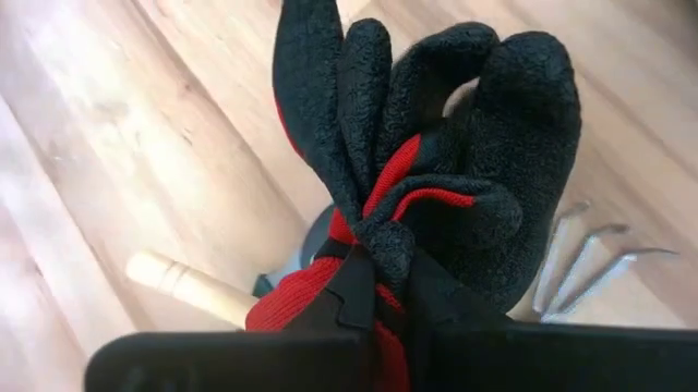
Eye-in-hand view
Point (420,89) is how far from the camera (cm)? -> 11.0 centimeters
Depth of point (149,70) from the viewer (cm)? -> 24.8 centimeters
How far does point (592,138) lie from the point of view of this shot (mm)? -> 173 millimeters
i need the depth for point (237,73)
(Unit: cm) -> 22.9 centimeters
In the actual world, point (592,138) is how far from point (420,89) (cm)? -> 11.8 centimeters
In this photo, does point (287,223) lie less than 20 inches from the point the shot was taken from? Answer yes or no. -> Yes
